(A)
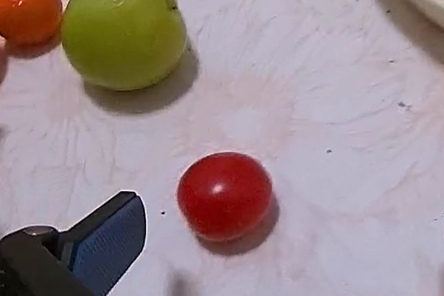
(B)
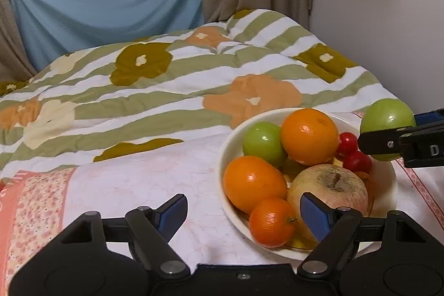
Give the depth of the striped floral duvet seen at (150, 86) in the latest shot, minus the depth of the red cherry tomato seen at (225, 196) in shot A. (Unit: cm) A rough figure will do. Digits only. 54
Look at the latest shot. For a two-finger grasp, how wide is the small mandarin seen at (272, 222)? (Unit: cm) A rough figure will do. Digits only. 4
